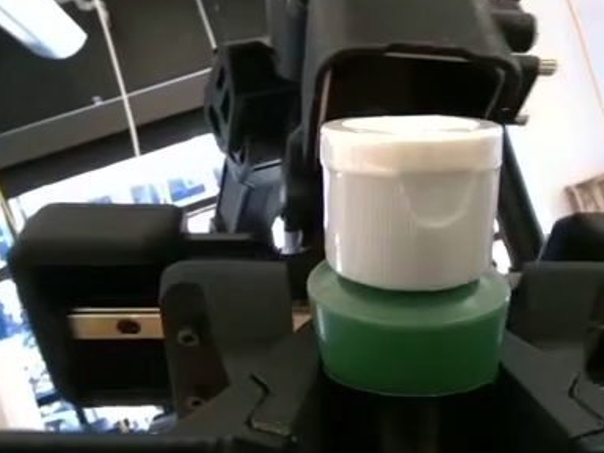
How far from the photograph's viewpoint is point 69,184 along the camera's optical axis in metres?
3.33

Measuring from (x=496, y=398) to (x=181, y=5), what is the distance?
3.62 meters

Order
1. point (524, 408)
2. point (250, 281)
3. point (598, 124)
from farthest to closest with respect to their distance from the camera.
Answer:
1. point (598, 124)
2. point (250, 281)
3. point (524, 408)

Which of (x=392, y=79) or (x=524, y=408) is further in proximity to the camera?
(x=392, y=79)

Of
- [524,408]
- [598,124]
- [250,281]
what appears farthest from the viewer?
[598,124]

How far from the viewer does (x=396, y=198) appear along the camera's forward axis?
0.223 ft

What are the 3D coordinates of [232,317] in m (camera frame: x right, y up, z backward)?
(-0.016, -0.021, -0.119)

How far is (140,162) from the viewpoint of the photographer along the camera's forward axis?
11.023 feet

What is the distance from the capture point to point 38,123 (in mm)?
3256

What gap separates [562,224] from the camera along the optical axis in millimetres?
147

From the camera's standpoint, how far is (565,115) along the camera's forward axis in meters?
3.11

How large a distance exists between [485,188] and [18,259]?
0.353 ft

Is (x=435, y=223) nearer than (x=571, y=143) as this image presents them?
Yes

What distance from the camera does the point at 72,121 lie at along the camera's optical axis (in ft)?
10.72

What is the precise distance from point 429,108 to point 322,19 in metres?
0.04

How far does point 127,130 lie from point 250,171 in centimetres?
330.2

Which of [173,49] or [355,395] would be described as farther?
[173,49]

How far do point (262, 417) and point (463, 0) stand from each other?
119 mm

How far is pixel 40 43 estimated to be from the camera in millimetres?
2117

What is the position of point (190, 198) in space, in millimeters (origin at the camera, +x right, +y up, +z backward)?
(-710, 180, -3374)

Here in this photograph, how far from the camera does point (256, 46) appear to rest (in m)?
0.23

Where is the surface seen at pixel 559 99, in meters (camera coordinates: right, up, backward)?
(1.633, 0.807, -3.102)

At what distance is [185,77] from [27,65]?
93.2cm
